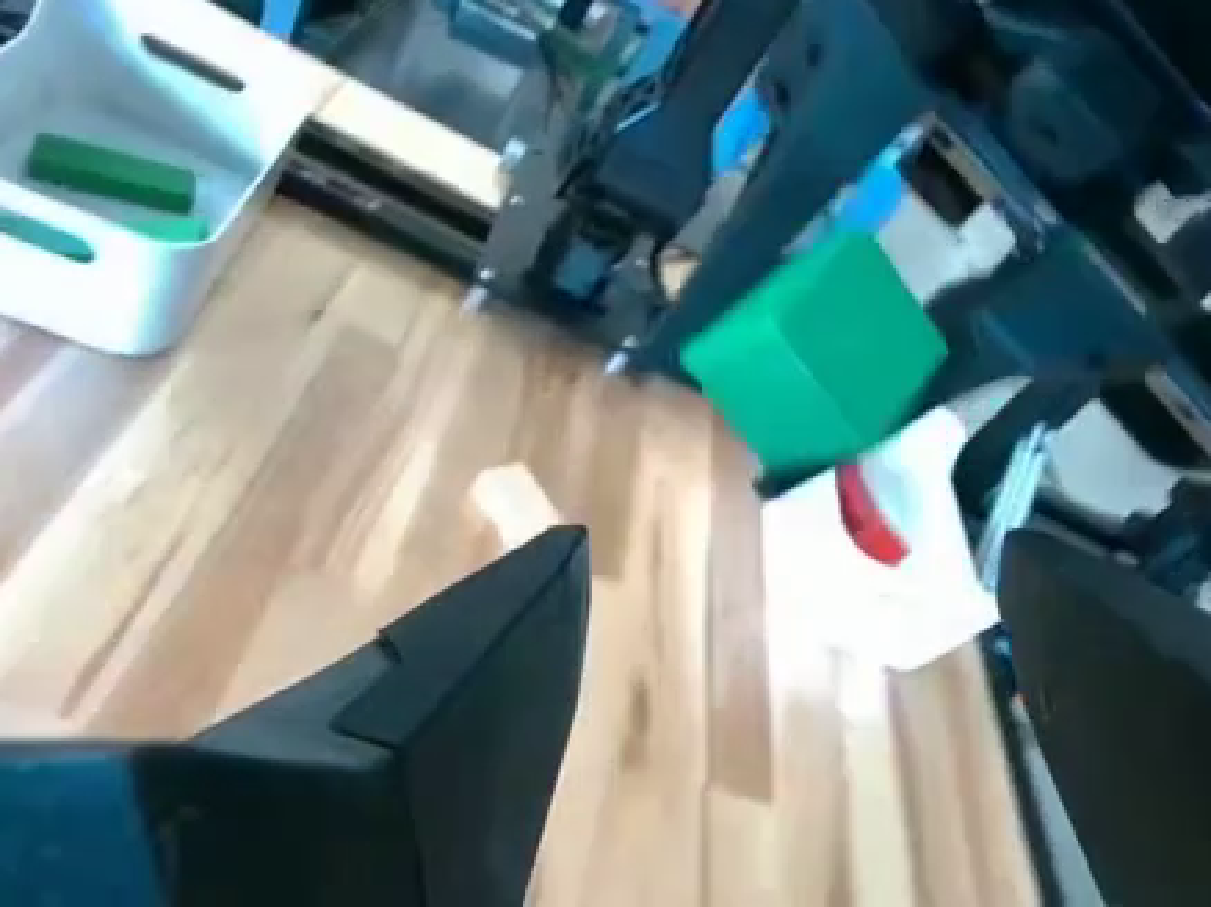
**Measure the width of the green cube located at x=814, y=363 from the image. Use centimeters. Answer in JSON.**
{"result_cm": 4.1}

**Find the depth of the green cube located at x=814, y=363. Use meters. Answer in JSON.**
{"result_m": 0.153}

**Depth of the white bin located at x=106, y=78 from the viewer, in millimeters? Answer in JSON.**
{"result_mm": 526}

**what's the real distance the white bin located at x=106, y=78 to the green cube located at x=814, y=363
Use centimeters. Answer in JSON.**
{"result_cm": 56.9}

